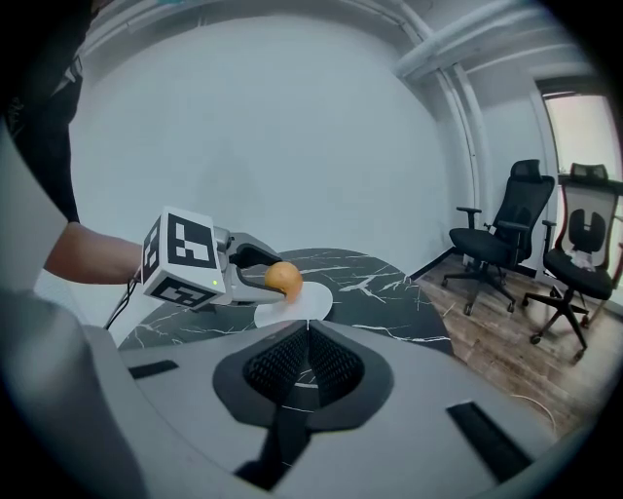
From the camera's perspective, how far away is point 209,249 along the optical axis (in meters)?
0.135

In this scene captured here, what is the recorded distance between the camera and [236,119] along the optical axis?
1.913ft

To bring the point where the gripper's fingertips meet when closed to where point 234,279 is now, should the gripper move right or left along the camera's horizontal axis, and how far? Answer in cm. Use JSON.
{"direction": "left", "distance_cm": 9.4}

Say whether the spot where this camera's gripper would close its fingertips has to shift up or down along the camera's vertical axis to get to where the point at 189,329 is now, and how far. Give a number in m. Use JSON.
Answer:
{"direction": "down", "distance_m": 0.140}

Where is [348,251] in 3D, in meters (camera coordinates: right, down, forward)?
(0.122, 0.015, 0.484)

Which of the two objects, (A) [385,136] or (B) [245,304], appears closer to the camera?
(B) [245,304]

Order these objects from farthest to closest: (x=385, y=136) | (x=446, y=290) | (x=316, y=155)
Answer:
(x=446, y=290) > (x=385, y=136) > (x=316, y=155)

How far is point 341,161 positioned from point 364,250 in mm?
609

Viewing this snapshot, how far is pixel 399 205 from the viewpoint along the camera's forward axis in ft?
3.340

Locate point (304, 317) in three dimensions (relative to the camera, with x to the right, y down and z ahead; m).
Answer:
(-0.013, 0.121, 0.240)

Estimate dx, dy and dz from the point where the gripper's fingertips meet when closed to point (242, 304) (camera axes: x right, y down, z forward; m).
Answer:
(-0.089, 0.027, 0.080)

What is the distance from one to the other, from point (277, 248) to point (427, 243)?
4.614 ft

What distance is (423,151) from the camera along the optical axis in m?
1.016

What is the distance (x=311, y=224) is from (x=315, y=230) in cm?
4.5

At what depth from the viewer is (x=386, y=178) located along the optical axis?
3.072 feet

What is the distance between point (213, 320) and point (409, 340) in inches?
14.88

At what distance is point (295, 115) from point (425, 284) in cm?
172.3

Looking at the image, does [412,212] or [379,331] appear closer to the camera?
[379,331]

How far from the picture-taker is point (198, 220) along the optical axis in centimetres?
13.6

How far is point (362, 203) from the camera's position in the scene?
91.1cm

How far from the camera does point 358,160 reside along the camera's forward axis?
2.763 ft

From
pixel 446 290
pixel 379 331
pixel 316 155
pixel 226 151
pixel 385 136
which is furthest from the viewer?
pixel 446 290

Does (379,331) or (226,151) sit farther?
(226,151)

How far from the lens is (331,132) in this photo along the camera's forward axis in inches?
29.63

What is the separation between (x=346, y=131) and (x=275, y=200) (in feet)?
2.092

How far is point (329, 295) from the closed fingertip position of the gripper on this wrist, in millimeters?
174

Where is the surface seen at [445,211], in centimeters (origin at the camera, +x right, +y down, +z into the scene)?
(146.7, -38.9, 125.9)
